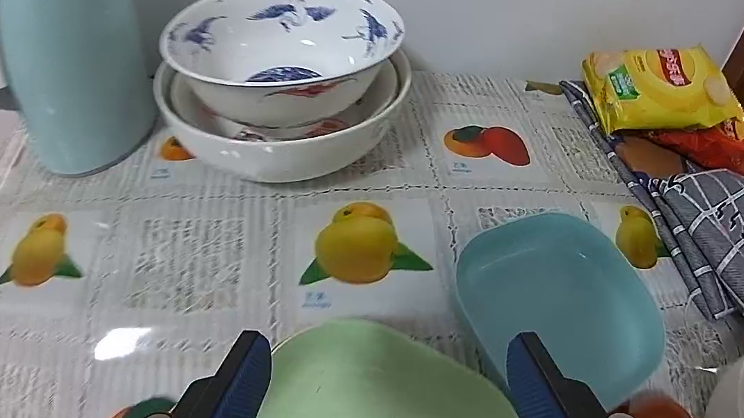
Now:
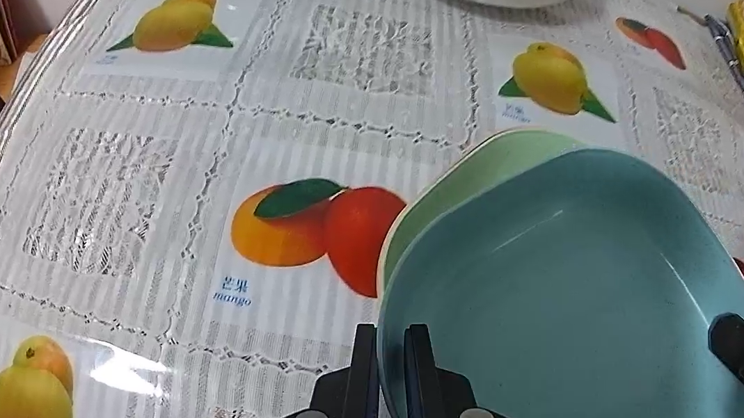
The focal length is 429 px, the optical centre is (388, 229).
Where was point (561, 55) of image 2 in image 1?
[368, 214]
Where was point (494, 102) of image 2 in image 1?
[296, 293]
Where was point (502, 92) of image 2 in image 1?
[303, 280]
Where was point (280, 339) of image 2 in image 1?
out of view
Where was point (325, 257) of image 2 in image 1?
out of view
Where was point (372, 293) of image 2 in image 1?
out of view
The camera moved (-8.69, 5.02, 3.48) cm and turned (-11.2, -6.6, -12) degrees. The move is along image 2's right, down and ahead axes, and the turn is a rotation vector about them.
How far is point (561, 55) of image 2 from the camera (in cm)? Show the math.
In image 1: (368, 214)
Lens distortion: too large to triangulate
Estimated depth ≈ 25.5 cm
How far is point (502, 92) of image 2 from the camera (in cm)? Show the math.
In image 1: (303, 280)
Lens distortion: too large to triangulate
Estimated depth ≈ 23.4 cm
